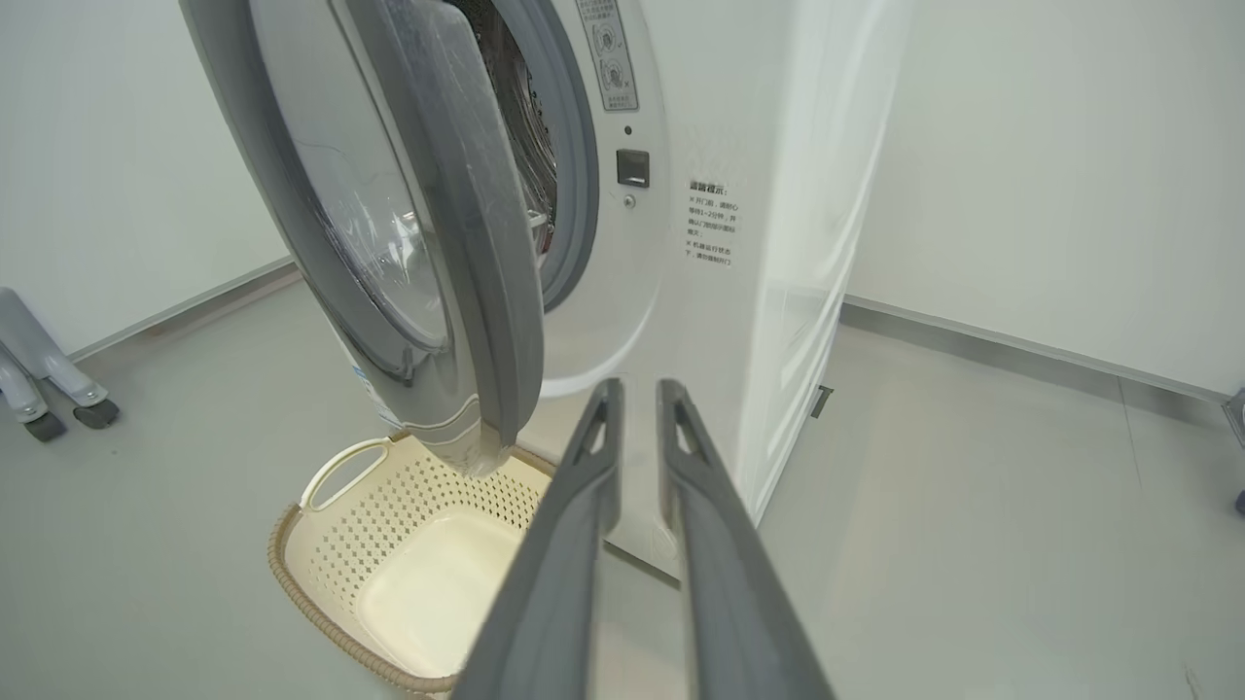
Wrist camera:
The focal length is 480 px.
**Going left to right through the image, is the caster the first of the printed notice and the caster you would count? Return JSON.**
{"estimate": "yes"}

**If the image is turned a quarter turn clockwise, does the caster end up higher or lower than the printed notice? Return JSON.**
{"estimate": "higher"}

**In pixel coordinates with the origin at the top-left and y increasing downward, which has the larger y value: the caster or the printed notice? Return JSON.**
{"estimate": "the caster"}

